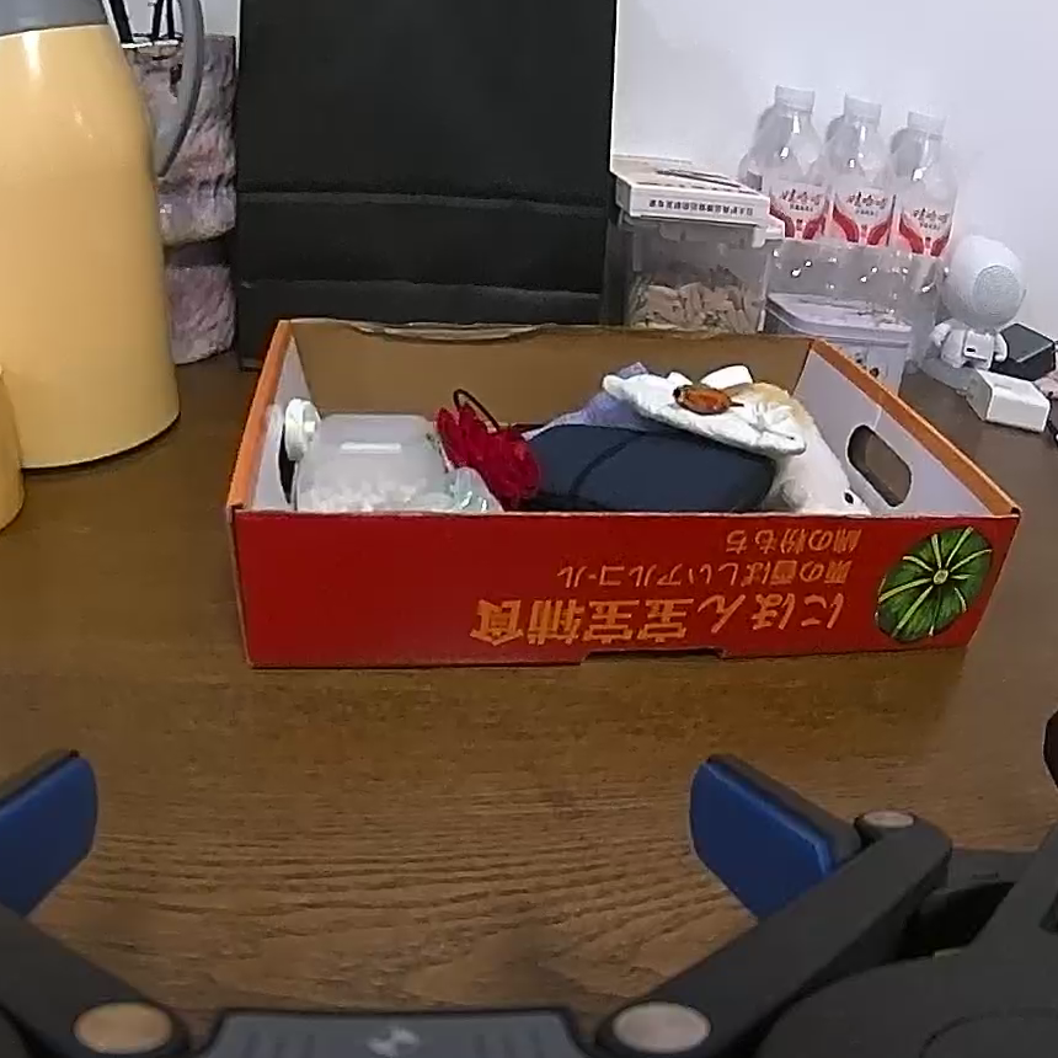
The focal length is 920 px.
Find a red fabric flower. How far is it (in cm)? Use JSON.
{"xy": [471, 437], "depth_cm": 40.2}
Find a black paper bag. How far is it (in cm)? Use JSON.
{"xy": [425, 81], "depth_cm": 55.5}
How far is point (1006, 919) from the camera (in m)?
0.065
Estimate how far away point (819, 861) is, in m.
0.094
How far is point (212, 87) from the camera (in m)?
0.569
